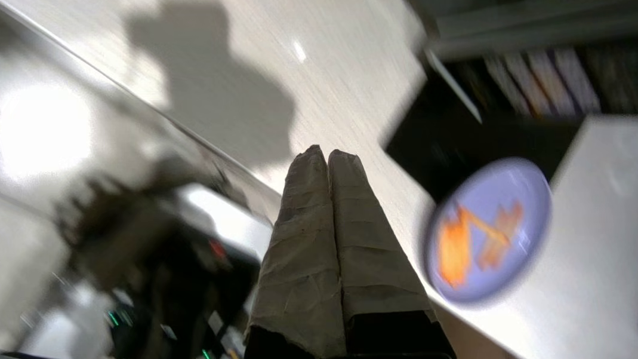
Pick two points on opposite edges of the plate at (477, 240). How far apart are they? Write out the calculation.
Actual span ≈ 20.4 cm
Opposite edges: (432, 285), (544, 175)
Span in the image = √((544 − 432)² + (285 − 175)²) = 157 px
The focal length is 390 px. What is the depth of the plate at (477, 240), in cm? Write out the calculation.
Distance from the camera = focal length × actual span ÷ span in the image = 390 × 20.4 ÷ 157 = 50.7 cm
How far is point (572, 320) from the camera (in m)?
0.70
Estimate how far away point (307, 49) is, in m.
0.35
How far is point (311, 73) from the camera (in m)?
0.35
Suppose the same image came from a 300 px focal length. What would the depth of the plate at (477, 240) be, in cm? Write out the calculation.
Distance from the camera = focal length × actual span ÷ span in the image = 300 × 20.4 ÷ 157 = 39.0 cm
